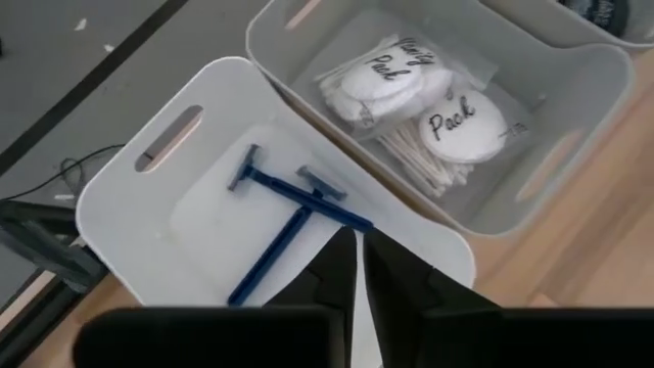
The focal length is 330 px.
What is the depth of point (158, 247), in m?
0.241
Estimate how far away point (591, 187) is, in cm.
24.6
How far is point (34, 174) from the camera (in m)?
1.166
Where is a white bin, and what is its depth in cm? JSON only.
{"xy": [559, 87], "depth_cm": 22.3}
